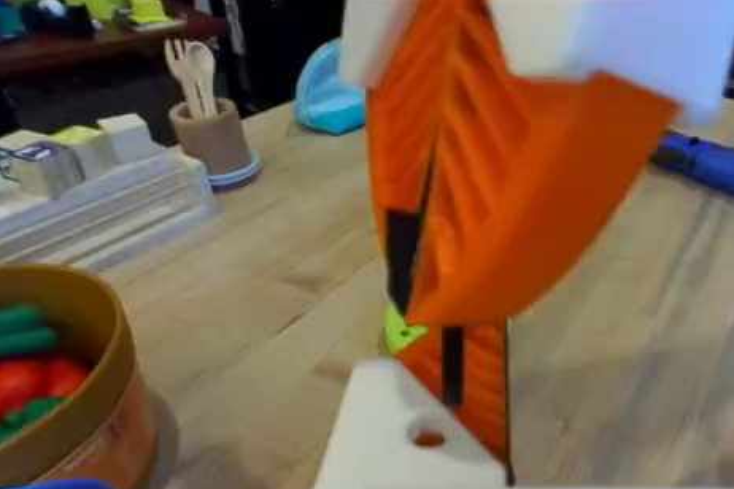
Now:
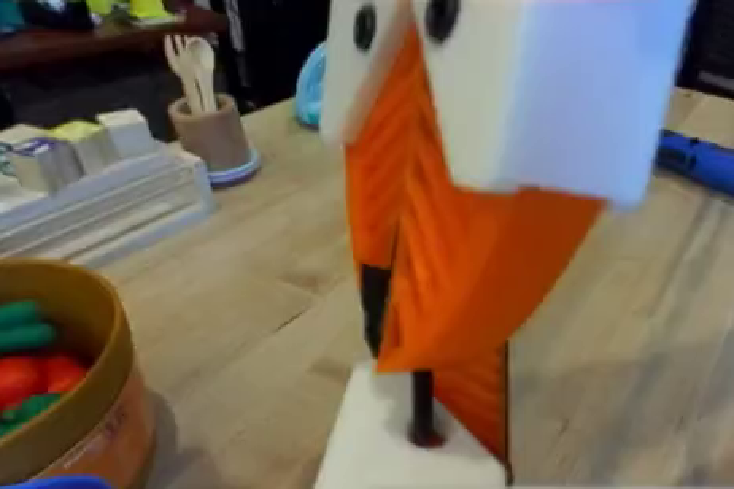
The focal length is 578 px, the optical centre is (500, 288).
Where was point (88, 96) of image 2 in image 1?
[88, 101]
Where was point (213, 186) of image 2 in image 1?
[214, 189]
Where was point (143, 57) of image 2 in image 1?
[143, 62]
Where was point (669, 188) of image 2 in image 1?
[670, 187]
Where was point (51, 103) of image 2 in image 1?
[52, 109]
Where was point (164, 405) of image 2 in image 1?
[166, 408]
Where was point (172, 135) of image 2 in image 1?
[172, 139]
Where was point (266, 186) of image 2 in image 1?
[266, 189]
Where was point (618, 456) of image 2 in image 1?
[620, 456]
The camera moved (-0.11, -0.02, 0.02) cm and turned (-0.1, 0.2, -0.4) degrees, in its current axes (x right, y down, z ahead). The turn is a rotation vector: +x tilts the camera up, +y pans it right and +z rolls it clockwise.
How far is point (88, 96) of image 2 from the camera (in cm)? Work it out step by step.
In image 1: (88, 101)
Lens distortion: small
With the camera's turn undone = (88, 101) rotated by (0.1, -0.2, 0.4) degrees = (86, 97)
Shift in x = 86 - 88 = -2 px, too small to triangulate
Depth ~ 268.1 cm
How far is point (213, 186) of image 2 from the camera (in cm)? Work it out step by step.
In image 1: (214, 189)
Lens distortion: small
With the camera's turn undone = (214, 189) rotated by (0.1, -0.2, 0.4) degrees = (212, 186)
Shift in x = 212 - 213 = -1 px, too small to triangulate
Depth ~ 56.0 cm
